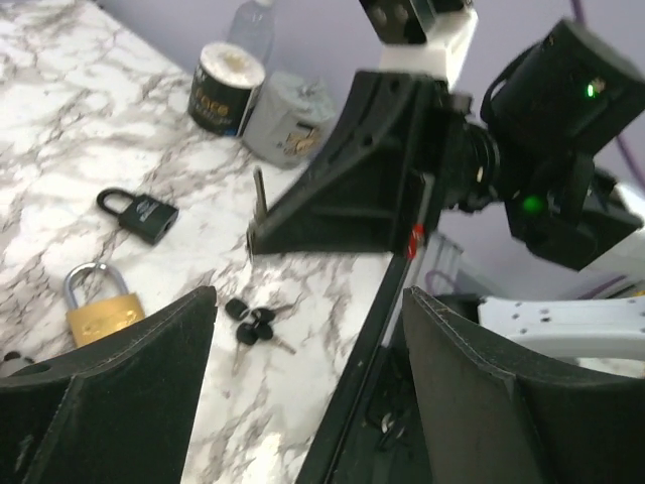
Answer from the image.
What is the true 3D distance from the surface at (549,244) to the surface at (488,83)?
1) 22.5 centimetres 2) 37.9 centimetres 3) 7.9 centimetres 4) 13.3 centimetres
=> 2) 37.9 centimetres
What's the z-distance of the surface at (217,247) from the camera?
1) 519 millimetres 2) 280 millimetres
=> 1) 519 millimetres
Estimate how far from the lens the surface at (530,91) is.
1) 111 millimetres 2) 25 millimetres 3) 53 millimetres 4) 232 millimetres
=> 4) 232 millimetres
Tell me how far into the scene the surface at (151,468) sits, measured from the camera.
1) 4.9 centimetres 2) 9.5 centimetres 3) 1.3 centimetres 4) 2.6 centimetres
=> 2) 9.5 centimetres
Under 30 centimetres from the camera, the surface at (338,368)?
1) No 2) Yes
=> 1) No
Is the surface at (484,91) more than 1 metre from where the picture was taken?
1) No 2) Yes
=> 1) No
